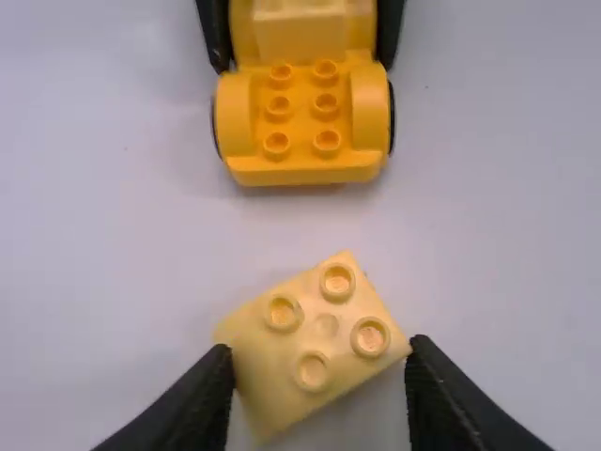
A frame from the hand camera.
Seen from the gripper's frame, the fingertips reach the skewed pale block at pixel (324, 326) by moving 0.4 centimeters to the right, 0.8 centimeters up and 0.4 centimeters forward.
